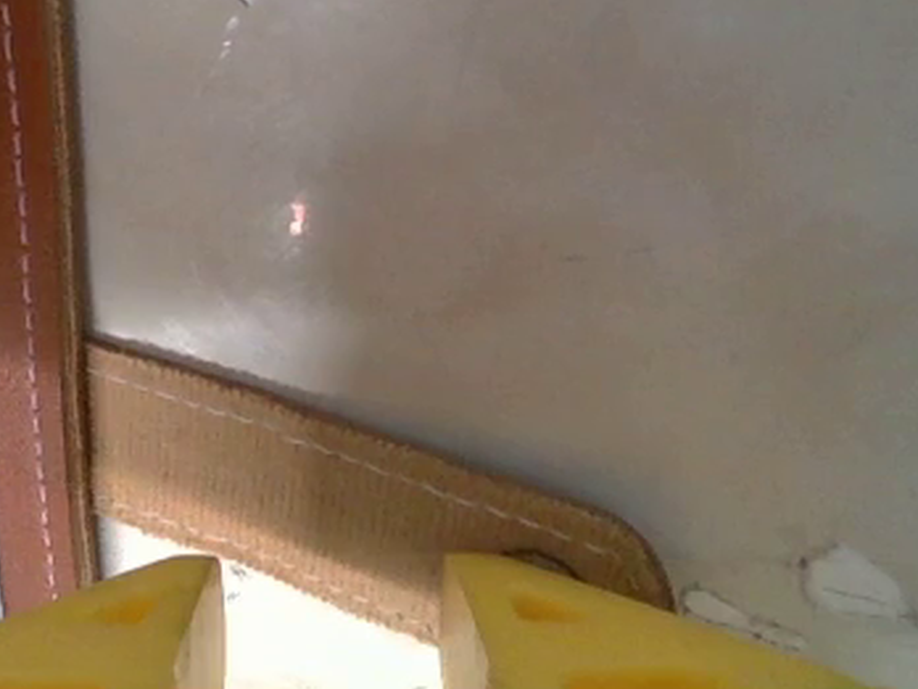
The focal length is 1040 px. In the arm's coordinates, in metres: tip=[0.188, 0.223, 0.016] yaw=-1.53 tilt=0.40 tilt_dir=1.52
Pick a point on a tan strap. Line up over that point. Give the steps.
Tan strap: pixel (217, 465)
Where the gripper would land: (365, 547)
Offset right in the image ≈ -0.016 m
Offset up in the image ≈ 0.006 m
Image right, in the arm's axes = (cos(yaw), sin(yaw)) = (cos(-1.53), sin(-1.53)) = (0.041, -0.999)
Image up, in the arm's axes = (-sin(yaw), cos(yaw)) = (0.999, 0.041)
Move = offset right * image right + offset up * image up = -0.016 * (0.041, -0.999) + 0.006 * (0.999, 0.041) = (0.005, 0.016) m
Target = tip + move = (0.188, 0.223) + (0.005, 0.016) = (0.193, 0.239) m
Length of the move = sqrt(0.005^2 + 0.016^2) = 0.017 m
Lined up already (within 0.02 m)? 0.017 < 0.02, so yes
